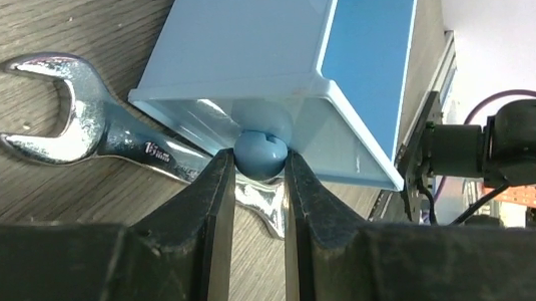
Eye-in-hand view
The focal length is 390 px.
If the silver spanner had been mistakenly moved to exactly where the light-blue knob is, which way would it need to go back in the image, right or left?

left

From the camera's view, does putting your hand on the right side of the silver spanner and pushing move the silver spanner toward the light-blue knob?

no

